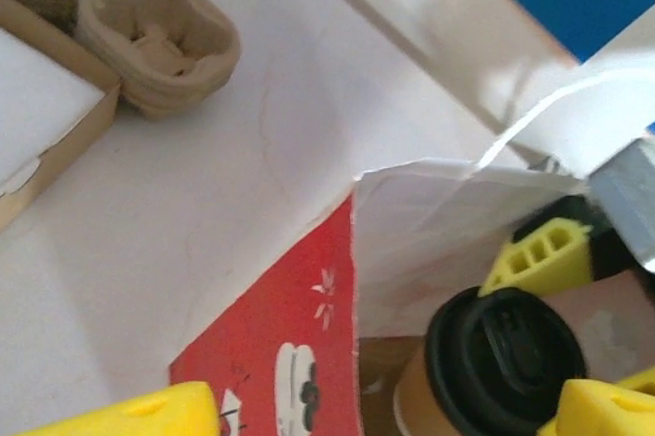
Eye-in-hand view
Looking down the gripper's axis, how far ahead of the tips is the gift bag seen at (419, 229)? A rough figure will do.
14 cm.

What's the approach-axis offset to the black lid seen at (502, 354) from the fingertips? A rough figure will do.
12 cm.

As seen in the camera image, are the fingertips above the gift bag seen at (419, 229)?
No.

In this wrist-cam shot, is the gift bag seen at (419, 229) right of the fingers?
Yes.

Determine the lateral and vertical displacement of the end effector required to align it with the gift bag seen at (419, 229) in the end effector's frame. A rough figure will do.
Right 2 cm, down 3 cm.

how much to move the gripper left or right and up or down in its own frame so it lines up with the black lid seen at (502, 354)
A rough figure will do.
Right 6 cm, down 9 cm.

